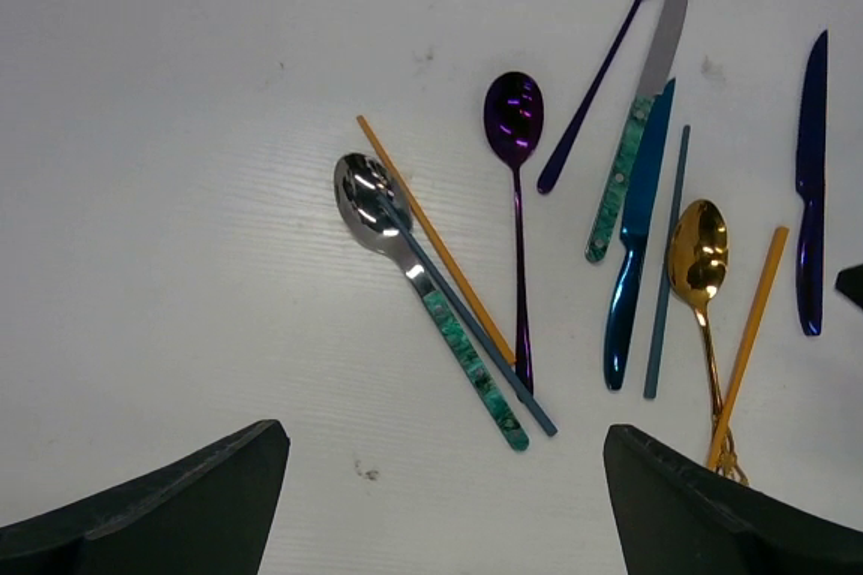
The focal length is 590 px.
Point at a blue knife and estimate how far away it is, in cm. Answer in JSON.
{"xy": [643, 180], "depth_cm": 38.5}
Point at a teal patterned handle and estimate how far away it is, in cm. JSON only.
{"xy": [610, 208], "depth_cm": 38.0}
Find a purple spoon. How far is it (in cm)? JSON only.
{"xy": [513, 101], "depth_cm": 35.9}
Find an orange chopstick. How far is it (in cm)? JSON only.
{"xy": [450, 262], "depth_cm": 37.2}
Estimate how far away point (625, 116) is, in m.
0.389
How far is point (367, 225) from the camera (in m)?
0.355
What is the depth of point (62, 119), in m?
0.358
